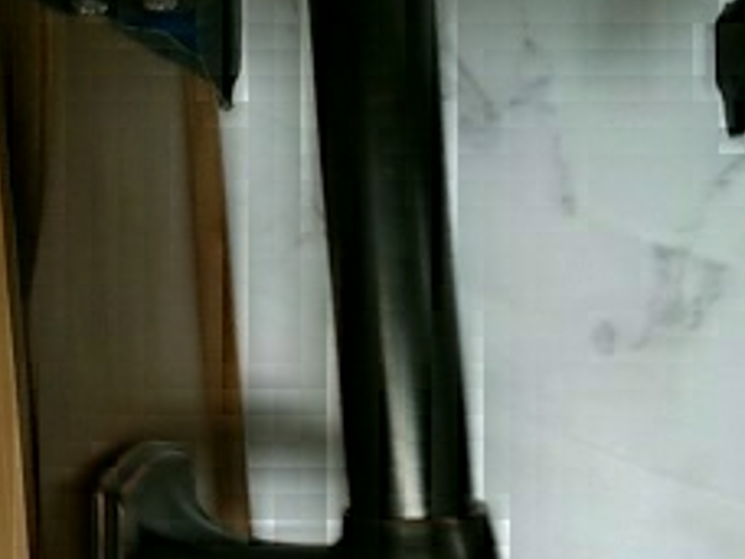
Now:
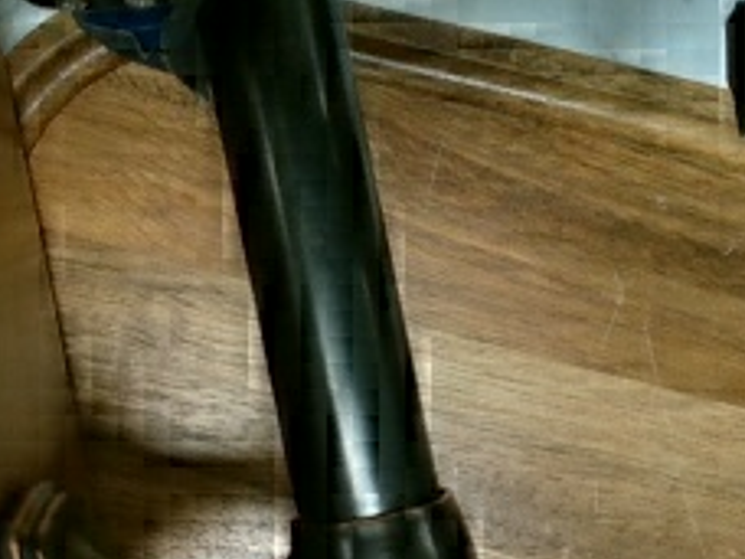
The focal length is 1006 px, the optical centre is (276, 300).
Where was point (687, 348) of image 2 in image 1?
out of view
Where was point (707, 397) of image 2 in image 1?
out of view
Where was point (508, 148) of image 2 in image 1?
out of view
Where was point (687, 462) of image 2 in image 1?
out of view
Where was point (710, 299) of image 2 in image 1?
out of view
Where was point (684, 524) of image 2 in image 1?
out of view
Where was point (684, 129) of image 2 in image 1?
out of view
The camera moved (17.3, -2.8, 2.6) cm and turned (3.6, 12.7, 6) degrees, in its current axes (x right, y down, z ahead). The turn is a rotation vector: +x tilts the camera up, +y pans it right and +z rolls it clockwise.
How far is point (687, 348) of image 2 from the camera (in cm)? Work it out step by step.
Same point in image 1: out of view, so can't triangulate
Depth by eye ≈ 21.6 cm
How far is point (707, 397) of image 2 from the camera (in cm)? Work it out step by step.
Same point in image 1: out of view, so can't triangulate
Depth by eye ≈ 21.5 cm
